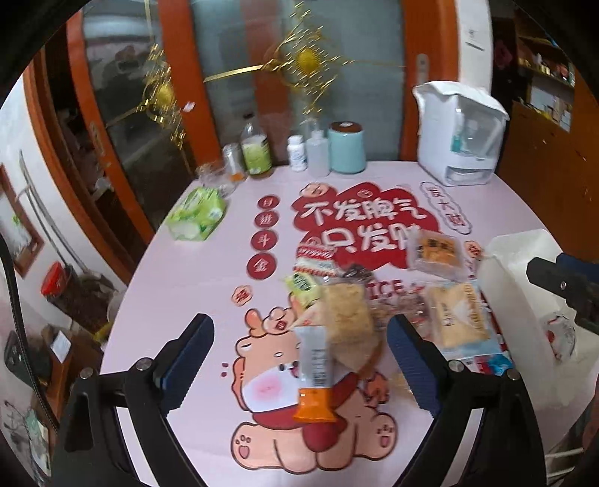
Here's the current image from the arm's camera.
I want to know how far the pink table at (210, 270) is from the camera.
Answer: approx. 0.407 m
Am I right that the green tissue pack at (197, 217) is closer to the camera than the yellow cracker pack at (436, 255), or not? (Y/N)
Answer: N
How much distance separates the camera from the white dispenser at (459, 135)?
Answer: approx. 0.443 m
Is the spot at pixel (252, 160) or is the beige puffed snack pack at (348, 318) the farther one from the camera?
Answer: the spot at pixel (252, 160)
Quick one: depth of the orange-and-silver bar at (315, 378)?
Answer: approx. 0.240 m
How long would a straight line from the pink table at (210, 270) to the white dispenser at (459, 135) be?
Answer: approx. 0.690 m
